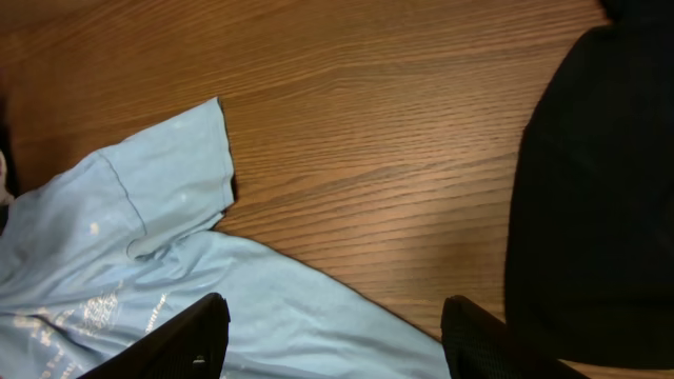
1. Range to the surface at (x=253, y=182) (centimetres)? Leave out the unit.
35
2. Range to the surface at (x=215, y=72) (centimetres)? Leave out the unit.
38
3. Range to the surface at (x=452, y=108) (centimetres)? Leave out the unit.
30
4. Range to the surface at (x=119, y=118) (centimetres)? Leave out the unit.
42
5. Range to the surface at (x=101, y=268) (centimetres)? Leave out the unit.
41
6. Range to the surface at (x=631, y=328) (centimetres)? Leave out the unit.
25
